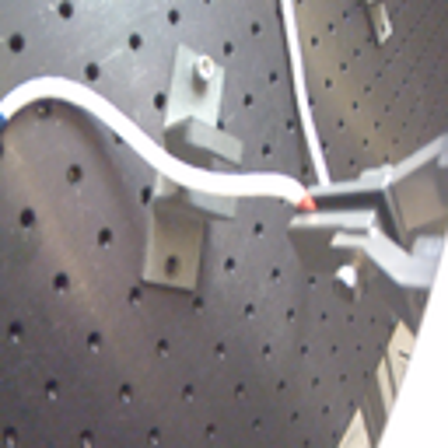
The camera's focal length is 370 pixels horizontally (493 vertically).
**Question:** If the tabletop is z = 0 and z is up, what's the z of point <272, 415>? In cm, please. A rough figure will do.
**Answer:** 0 cm

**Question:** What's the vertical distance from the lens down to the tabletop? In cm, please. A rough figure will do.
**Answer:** 15 cm

